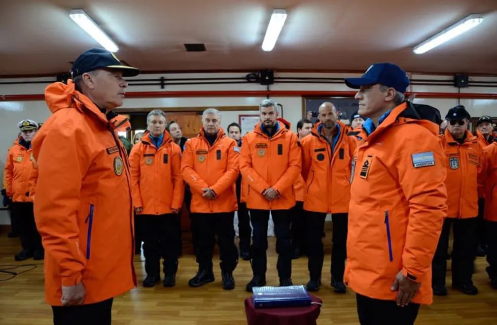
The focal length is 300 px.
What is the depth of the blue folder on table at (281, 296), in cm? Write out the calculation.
Edges: (251, 297), (310, 295)
True size ≈ 32.3 cm
Apparent size = √((310 − 251)² + (297 − 295)²) = 59 px
Depth = focal length × true size / apparent size = 300 × 32.3 / 59 = 164.2 cm
